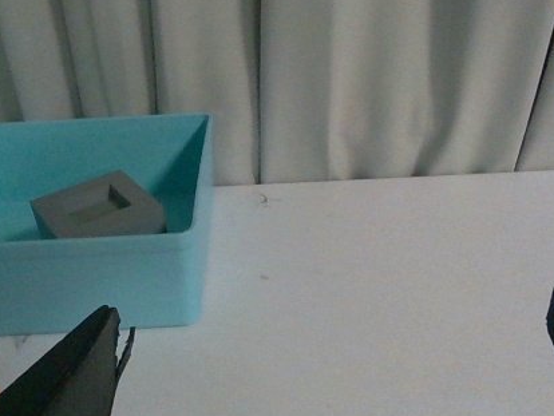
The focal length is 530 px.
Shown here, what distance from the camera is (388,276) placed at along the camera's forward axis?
51.1 cm

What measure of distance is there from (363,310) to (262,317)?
8.9 centimetres

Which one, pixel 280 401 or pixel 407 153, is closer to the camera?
pixel 280 401

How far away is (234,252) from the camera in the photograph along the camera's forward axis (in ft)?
1.788

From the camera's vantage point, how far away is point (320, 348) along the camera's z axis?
438 mm

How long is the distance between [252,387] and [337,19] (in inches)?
14.02

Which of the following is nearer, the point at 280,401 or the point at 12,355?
the point at 280,401

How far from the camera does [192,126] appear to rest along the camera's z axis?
587 millimetres

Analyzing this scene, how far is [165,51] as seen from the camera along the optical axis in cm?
54.7

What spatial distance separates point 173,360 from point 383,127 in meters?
0.360

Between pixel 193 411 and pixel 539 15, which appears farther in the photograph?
pixel 539 15

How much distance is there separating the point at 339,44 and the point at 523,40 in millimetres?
199

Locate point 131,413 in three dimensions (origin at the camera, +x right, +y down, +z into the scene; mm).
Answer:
(-106, 150, 389)

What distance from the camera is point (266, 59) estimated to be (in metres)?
0.555

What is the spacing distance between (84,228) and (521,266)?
15.98 inches

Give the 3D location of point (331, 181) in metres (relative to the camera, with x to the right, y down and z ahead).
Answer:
(0.067, -0.033, 0.659)

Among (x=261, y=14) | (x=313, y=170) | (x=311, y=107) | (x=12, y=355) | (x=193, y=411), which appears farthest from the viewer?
(x=313, y=170)

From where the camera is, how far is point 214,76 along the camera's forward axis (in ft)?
1.884

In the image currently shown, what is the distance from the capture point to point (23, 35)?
1.731 ft

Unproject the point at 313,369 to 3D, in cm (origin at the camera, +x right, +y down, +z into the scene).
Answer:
(2.9, 12.6, 42.0)

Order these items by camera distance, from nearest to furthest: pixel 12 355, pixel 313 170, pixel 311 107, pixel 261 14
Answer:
pixel 12 355, pixel 261 14, pixel 311 107, pixel 313 170

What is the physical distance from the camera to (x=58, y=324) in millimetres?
448

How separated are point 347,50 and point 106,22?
24.8 cm
